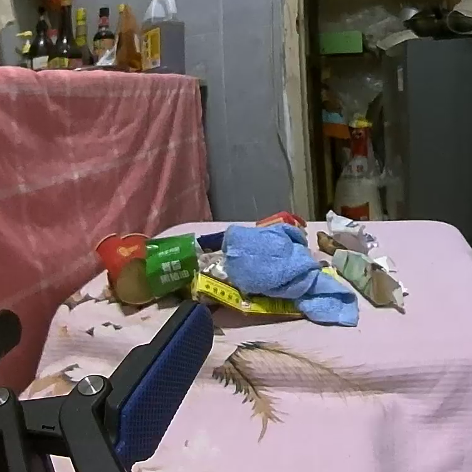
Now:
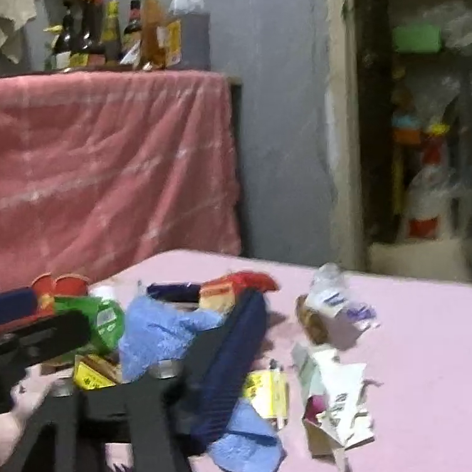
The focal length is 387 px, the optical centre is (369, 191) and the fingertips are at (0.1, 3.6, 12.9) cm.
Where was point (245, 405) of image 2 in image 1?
[329, 277]
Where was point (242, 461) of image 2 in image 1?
[337, 313]
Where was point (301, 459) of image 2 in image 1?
[369, 309]
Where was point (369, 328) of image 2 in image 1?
[373, 246]
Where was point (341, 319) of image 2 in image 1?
[359, 237]
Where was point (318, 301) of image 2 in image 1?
[340, 227]
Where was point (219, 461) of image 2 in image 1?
[317, 317]
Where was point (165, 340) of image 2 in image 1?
[276, 238]
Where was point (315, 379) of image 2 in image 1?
[358, 266]
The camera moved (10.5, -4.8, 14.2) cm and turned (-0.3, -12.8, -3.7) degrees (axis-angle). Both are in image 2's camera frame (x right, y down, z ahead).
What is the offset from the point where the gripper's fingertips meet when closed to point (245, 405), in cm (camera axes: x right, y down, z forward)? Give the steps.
Match in image 1: (329, 277)
Lens distortion: too large to triangulate
Estimated depth ≈ 18.7 cm
Right of the camera ≈ -7.0 cm
Down from the camera ≈ 12.2 cm
Offset = (right, down, depth) − fingertips = (-7.0, 12.2, 18.7) − (0.1, 3.6, 12.9) = (-7.1, 8.6, 5.8) cm
If I closed now, would that point be between the fingertips? no
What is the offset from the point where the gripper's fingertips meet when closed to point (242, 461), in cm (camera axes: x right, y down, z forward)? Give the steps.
Match in image 1: (337, 313)
Lens distortion: too large to triangulate
Estimated depth ≈ 16.5 cm
Right of the camera ≈ -6.9 cm
Down from the camera ≈ 14.8 cm
Offset = (right, down, depth) − fingertips = (-6.9, 14.8, 16.5) − (0.1, 3.6, 12.9) = (-7.0, 11.2, 3.6) cm
If I closed now, would that point be between the fingertips? no
